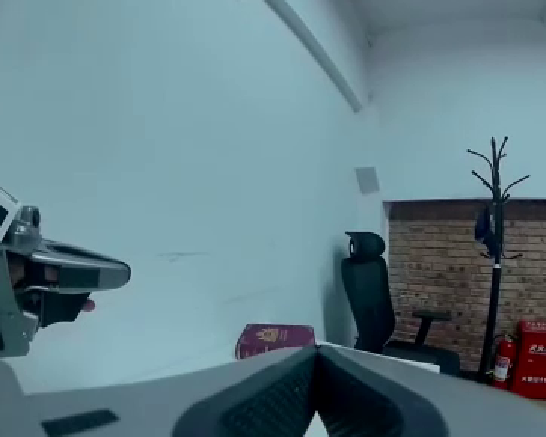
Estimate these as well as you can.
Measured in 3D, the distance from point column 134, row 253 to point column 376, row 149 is 166.2 cm.
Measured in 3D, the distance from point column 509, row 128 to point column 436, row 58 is 90.4 cm.
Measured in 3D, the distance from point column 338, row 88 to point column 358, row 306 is 146.9 cm.
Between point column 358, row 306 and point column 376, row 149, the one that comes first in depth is point column 358, row 306.
